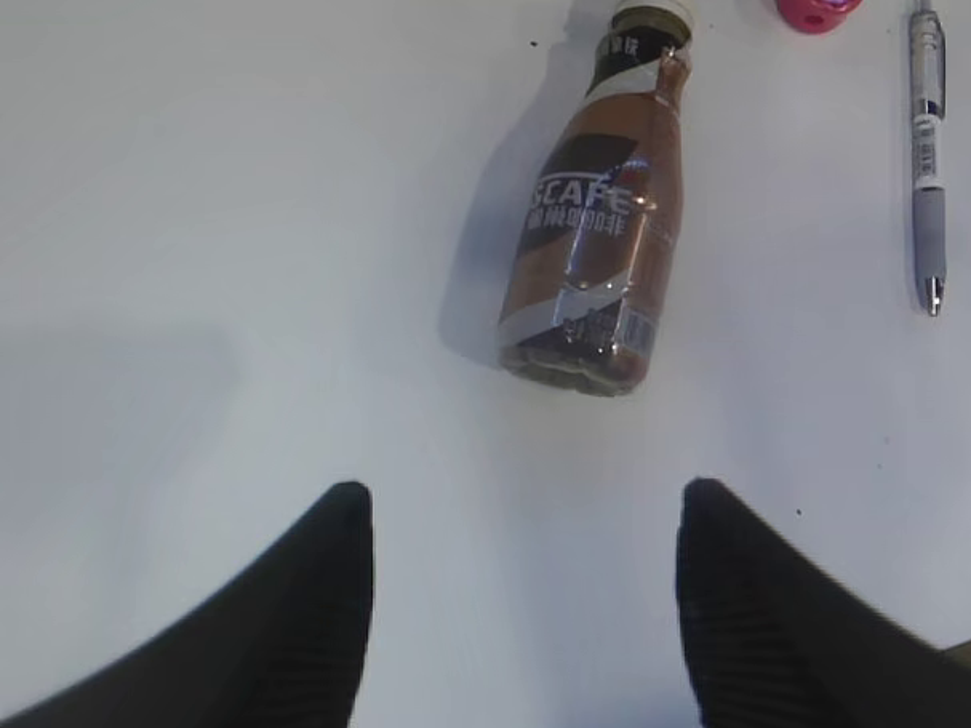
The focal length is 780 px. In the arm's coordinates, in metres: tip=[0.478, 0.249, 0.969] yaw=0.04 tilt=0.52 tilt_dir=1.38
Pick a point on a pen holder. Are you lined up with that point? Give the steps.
Pen holder: at (816, 2)
Going straight down, the gripper lands at: (455, 477)
Gap right in the image: about 0.150 m
Gap up in the image: about 0.203 m
Image right, in the arm's axes = (cos(yaw), sin(yaw)) = (cos(0.04), sin(0.04)) = (0.999, 0.040)
Image up, in the arm's axes = (-sin(yaw), cos(yaw)) = (-0.040, 0.999)
Move = gap right * image right + gap up * image up = 0.150 * (0.999, 0.040) + 0.203 * (-0.040, 0.999) = (0.142, 0.209) m
Goal = tip + move = (0.478, 0.249) + (0.142, 0.209) = (0.620, 0.458) m
Distance to move = sqrt(0.142^2 + 0.209^2) = 0.253 m
Lined up (within 0.02 m)? 0.253 >= 0.02, so no
